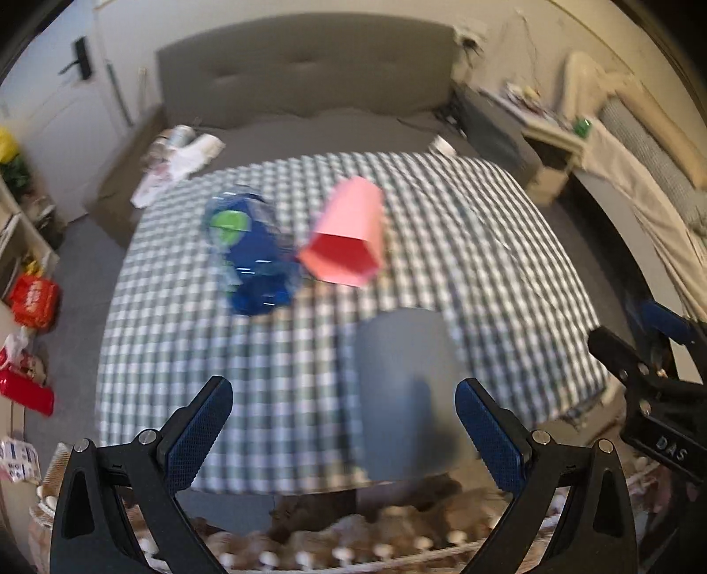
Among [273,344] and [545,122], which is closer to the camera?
[273,344]

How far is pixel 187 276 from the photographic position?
9.76 inches

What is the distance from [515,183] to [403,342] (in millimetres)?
393

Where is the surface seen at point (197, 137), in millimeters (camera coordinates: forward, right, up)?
(787, -562, 630)

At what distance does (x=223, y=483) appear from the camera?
157 millimetres

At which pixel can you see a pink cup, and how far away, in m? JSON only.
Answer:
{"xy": [349, 234], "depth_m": 0.199}

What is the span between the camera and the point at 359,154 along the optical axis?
35.4cm

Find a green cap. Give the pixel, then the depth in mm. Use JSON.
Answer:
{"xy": [252, 251], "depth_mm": 186}

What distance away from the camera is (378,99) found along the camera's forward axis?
32.50 inches

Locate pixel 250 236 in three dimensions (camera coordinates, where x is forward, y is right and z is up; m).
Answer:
(0.192, -0.071, 0.049)

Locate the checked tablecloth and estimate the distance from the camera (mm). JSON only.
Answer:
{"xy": [442, 247], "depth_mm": 272}

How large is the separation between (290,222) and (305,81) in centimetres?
85.0

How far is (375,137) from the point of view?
761mm

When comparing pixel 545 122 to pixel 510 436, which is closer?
pixel 510 436

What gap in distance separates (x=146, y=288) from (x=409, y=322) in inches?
10.53

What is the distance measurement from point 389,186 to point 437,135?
70.7 centimetres

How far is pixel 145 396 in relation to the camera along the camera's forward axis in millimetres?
185

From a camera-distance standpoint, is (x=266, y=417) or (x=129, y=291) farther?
(x=129, y=291)

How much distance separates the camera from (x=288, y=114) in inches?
32.95

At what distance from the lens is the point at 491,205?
316 mm
